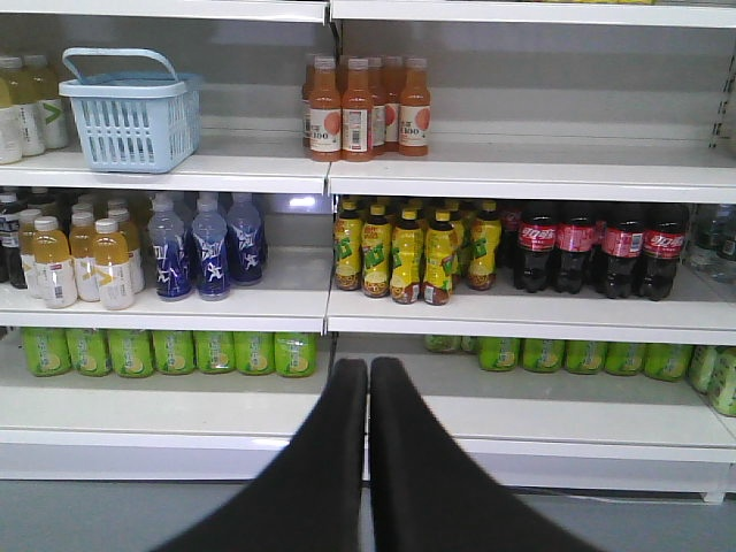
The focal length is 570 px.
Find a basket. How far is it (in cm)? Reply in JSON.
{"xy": [131, 109], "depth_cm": 97.7}
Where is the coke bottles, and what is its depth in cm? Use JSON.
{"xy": [599, 247], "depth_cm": 127.9}
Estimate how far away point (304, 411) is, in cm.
131.1
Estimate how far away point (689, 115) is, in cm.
133.1
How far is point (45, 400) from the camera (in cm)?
130.9
